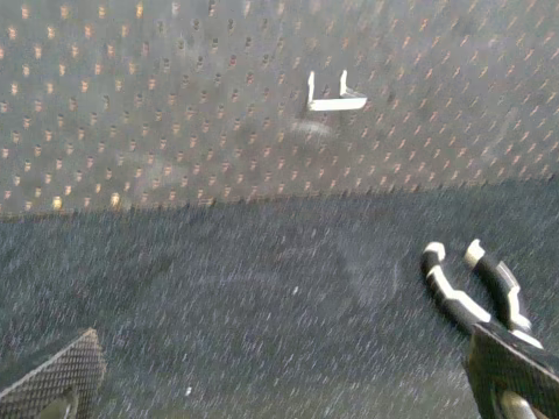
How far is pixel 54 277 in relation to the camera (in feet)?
0.947

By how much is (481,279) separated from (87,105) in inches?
13.43

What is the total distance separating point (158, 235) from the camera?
329mm

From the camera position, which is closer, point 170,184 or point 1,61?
point 1,61

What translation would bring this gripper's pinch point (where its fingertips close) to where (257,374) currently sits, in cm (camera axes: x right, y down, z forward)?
(-1.2, 6.5, 13.3)

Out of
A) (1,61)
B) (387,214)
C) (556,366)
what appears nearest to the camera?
(556,366)

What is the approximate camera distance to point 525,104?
0.355 m

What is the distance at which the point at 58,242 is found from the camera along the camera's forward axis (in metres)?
0.321

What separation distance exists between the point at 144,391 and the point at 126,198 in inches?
7.48

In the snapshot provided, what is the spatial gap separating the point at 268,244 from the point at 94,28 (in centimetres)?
21.1

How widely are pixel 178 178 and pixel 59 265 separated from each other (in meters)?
0.122

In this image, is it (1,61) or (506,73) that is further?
(506,73)

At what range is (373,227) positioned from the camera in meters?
0.341

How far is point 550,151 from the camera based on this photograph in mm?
389

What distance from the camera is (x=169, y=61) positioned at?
29.3 cm

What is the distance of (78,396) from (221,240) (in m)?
0.236

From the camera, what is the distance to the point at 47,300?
0.271m

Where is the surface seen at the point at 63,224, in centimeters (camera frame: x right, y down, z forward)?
(-19.8, 1.3, 34.2)

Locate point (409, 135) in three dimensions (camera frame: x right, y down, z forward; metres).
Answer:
(0.122, -0.070, 0.357)

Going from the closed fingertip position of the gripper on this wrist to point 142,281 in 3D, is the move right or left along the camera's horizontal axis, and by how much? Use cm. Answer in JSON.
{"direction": "left", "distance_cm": 10.4}

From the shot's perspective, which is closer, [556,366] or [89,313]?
[556,366]

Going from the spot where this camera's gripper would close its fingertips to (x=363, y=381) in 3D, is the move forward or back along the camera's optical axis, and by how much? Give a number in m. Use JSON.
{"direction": "forward", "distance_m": 0.130}

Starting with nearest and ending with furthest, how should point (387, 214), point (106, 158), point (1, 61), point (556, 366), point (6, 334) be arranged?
point (556, 366) < point (6, 334) < point (1, 61) < point (106, 158) < point (387, 214)

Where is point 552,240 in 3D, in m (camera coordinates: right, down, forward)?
(0.239, 0.027, 0.330)

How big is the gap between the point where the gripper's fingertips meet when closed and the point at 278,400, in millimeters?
142

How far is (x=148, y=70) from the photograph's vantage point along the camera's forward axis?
0.967 ft

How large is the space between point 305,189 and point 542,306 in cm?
21.3
